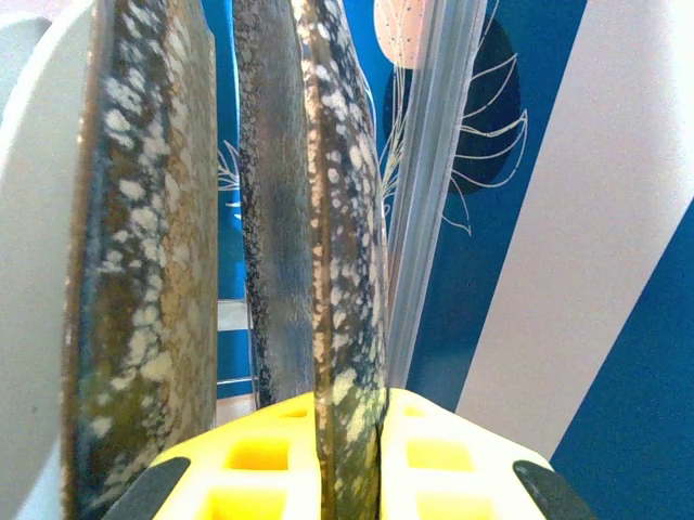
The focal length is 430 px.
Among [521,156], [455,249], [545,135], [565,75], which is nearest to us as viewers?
[565,75]

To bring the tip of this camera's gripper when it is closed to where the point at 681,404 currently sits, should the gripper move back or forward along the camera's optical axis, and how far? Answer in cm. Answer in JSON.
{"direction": "forward", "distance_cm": 13.9}

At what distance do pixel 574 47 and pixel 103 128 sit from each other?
303 millimetres

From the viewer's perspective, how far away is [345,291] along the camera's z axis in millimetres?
64

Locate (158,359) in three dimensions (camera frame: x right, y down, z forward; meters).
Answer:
(-0.033, 0.017, 0.074)

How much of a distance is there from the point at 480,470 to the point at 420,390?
1.610ft

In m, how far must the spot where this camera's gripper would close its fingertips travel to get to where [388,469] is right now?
0.034

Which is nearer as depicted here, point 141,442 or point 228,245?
point 141,442

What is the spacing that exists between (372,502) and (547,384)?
299mm

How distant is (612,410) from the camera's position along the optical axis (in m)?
0.274

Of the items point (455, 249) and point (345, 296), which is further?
point (455, 249)

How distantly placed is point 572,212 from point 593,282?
0.049 m

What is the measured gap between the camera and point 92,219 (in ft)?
0.201

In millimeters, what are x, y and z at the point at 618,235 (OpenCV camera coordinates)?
(168, -15, 259)

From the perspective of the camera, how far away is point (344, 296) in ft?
0.209

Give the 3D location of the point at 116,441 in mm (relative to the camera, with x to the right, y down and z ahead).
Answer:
(-36, 29, 66)

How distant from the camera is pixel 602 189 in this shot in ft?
0.873

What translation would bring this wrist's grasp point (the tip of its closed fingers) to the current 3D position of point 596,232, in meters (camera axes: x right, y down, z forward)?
(0.161, -0.052, 0.179)

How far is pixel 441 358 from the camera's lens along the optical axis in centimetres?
46.9

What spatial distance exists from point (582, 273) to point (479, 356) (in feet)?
0.485

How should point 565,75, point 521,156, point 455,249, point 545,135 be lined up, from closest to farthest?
point 565,75, point 545,135, point 521,156, point 455,249

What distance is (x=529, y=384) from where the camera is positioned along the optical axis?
344 mm

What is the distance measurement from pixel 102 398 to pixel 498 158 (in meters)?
0.347

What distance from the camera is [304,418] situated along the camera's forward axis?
0.077 m

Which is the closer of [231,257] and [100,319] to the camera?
[100,319]

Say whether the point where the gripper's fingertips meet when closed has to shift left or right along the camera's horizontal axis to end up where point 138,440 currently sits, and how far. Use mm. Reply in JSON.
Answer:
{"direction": "left", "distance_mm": 36}

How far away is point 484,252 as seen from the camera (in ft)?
1.256
